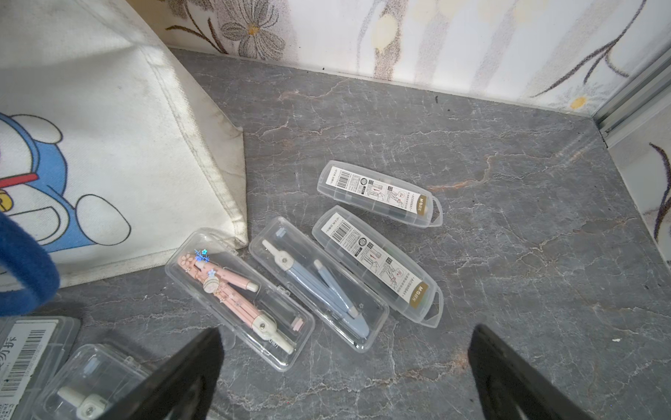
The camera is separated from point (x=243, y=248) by 26.0 centimeters.
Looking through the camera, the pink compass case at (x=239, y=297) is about 22.6 centimeters away.
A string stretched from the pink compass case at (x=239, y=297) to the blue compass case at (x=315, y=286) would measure 6.8 centimeters.
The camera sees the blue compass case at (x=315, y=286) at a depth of 23.8 centimeters.
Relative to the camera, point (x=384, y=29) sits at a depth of 36.3 centimeters.
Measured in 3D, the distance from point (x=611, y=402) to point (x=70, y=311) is 47.5 centimeters.
